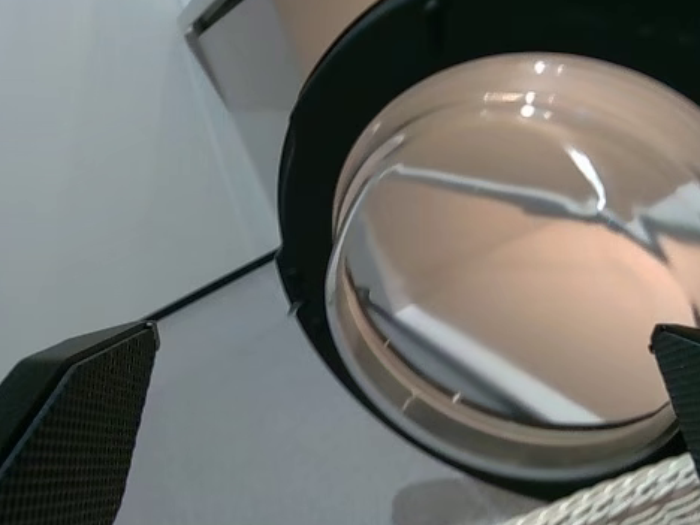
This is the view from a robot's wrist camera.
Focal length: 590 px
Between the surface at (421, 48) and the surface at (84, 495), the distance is 0.32 m.
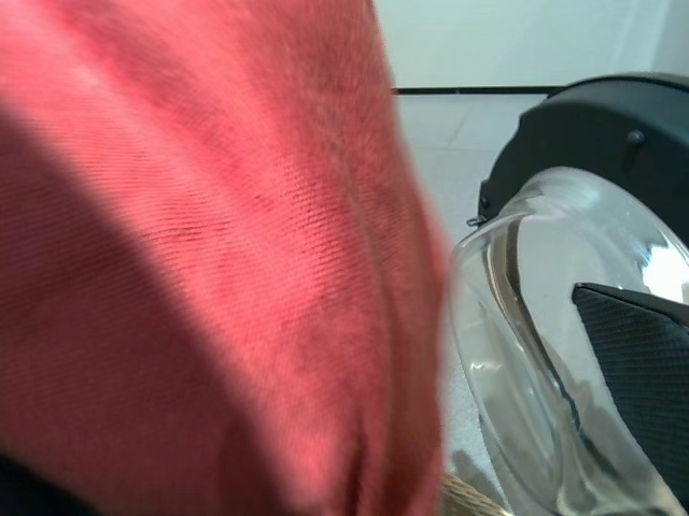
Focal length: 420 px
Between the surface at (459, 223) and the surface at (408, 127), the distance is 0.59 m.
